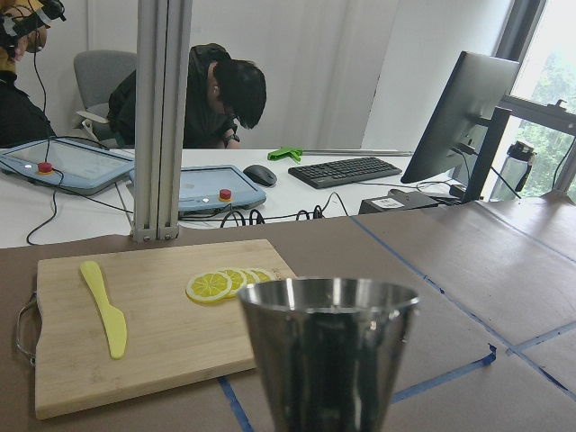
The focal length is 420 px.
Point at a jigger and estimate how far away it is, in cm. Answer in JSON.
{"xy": [335, 375], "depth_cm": 20.3}
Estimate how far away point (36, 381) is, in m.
0.384
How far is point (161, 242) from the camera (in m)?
0.643
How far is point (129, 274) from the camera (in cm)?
54.6
